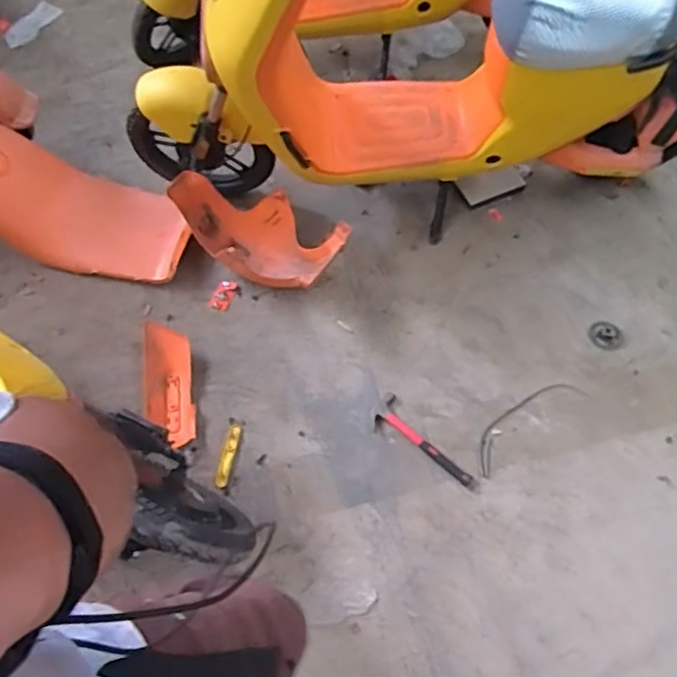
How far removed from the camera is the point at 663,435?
144.6cm

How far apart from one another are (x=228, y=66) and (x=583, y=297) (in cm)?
102.4

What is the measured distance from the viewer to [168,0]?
1612mm

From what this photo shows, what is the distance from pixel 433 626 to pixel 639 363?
0.79 m

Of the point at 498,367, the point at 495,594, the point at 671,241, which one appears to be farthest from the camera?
the point at 671,241

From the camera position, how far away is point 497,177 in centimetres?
174.1

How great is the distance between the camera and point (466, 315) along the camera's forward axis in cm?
159.7

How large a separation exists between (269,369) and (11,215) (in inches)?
28.88

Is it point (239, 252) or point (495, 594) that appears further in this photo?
point (239, 252)

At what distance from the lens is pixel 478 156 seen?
1.52m

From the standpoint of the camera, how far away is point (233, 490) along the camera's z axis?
139.6 cm

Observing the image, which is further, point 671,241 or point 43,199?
point 671,241

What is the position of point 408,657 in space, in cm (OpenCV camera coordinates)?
(13.6, 61.9, 123.9)

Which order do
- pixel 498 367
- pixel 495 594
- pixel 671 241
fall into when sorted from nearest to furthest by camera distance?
pixel 495 594 → pixel 498 367 → pixel 671 241

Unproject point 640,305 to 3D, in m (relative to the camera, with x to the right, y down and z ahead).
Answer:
(0.772, -0.086, 1.633)

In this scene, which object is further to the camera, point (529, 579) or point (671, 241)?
point (671, 241)

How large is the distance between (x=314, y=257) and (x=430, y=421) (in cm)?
48.3

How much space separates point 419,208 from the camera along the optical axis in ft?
5.56

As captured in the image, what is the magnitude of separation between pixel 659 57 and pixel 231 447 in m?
1.18

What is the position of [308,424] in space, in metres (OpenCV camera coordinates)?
(-0.068, 0.198, 1.464)

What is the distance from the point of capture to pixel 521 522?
53.53 inches

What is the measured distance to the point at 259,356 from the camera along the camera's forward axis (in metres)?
1.54

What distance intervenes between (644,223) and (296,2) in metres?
1.13
